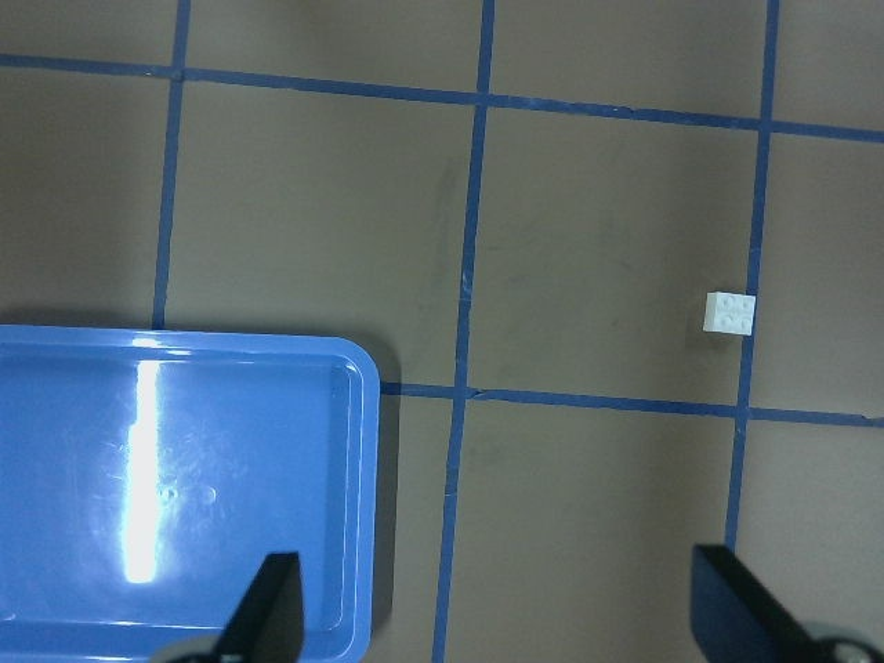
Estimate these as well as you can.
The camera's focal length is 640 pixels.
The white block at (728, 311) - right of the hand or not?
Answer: yep
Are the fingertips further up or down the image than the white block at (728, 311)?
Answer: down
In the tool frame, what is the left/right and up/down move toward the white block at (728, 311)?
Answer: 218 millimeters to the right, then 34 millimeters up
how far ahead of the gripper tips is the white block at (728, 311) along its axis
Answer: approximately 370 millimeters
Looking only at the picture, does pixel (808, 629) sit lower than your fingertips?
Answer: yep
